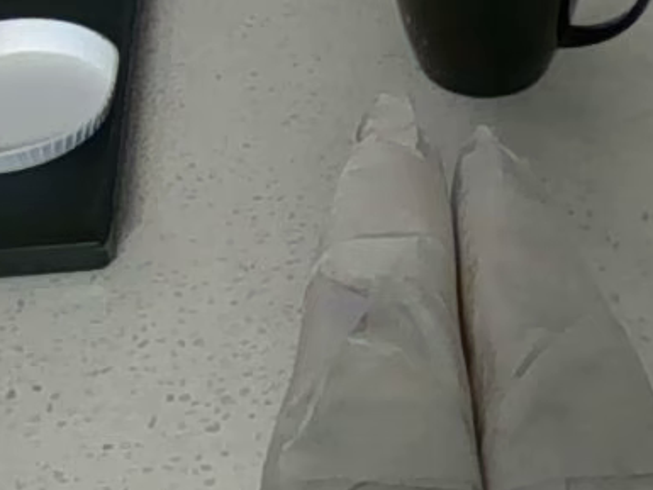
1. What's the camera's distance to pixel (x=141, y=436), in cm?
36.7 centimetres
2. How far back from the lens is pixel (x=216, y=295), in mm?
406 millimetres
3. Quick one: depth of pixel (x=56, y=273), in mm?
419 millimetres
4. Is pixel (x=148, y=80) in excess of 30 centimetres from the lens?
yes
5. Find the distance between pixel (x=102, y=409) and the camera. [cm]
37.5 centimetres
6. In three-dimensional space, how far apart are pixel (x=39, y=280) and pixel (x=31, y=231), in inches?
1.0 inches
